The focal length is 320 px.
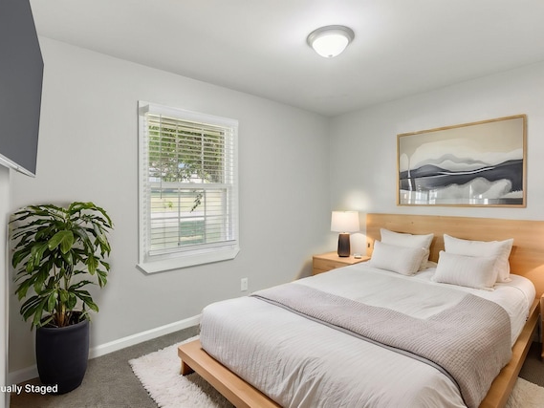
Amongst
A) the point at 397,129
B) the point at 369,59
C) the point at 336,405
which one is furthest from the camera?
the point at 397,129

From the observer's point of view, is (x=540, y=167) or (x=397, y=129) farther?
(x=397, y=129)

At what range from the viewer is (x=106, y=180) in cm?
264

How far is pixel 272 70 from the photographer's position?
9.60 feet

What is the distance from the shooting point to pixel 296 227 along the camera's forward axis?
13.5ft

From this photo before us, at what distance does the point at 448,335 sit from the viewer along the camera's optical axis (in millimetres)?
1670

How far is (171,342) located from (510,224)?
3305 mm

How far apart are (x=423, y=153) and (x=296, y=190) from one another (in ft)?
5.08

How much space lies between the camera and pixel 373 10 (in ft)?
6.52

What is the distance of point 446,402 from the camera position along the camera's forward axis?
1303 millimetres

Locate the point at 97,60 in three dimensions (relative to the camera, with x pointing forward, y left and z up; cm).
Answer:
(258, 142, 116)

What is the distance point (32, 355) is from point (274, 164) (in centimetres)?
283

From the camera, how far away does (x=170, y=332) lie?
3.01 m

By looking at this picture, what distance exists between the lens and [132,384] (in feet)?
7.21

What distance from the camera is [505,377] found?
1.76m

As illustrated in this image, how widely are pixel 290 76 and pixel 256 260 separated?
6.65ft

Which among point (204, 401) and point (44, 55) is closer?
point (204, 401)

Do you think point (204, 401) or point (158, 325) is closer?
point (204, 401)

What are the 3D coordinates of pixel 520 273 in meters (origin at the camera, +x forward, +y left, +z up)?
(2.89, -2.30, -0.64)

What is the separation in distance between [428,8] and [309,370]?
223cm

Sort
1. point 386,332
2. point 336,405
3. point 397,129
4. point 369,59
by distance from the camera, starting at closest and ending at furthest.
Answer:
1. point 336,405
2. point 386,332
3. point 369,59
4. point 397,129

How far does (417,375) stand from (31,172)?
6.80 feet

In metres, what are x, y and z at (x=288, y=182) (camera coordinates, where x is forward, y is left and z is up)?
(4.01, -0.21, 0.27)
